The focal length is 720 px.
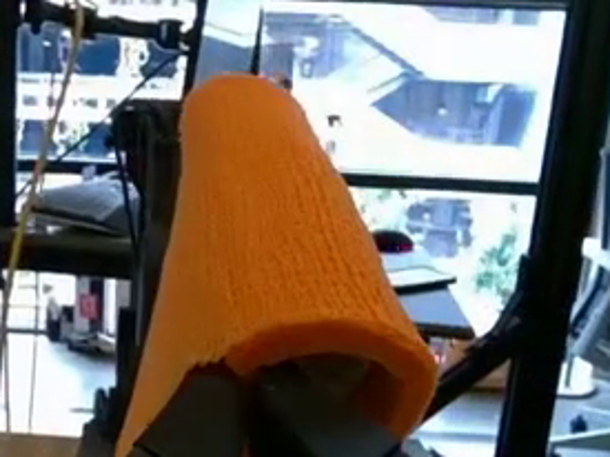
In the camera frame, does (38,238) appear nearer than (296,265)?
No

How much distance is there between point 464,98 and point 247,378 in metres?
3.424

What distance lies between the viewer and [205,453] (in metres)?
0.070

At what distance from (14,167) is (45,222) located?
0.108 meters

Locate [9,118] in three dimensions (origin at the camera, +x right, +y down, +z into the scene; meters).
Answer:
(-0.489, -0.185, 1.132)

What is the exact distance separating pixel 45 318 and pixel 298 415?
140.34 inches

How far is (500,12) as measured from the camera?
3369 millimetres

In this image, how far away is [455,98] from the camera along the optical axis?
339.3 cm

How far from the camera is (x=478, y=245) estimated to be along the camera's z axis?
3448mm

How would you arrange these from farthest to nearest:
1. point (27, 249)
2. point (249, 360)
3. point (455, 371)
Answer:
point (27, 249), point (455, 371), point (249, 360)

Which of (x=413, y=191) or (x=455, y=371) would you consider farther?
(x=413, y=191)

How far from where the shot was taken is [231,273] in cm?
11.2

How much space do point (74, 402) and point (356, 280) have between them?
117.24 inches

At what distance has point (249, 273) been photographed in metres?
0.110

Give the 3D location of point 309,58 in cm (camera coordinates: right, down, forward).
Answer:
(0.0, -75.1, 329.9)

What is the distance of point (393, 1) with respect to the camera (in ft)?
10.842

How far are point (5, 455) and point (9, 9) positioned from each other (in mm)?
748

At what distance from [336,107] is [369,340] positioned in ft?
10.771

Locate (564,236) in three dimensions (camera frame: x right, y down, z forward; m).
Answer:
(0.217, 0.008, 0.676)

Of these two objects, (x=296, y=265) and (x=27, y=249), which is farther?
(x=27, y=249)

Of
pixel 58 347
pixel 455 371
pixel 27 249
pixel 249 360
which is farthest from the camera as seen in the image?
pixel 58 347

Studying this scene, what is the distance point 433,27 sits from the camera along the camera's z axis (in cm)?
334.4

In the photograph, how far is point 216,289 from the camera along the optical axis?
11.0cm
